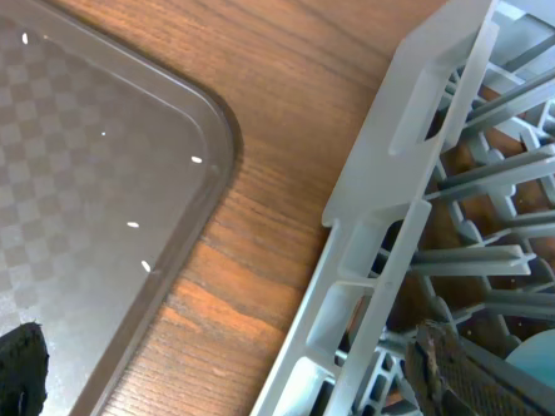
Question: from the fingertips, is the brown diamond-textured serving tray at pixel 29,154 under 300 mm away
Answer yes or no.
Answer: Yes

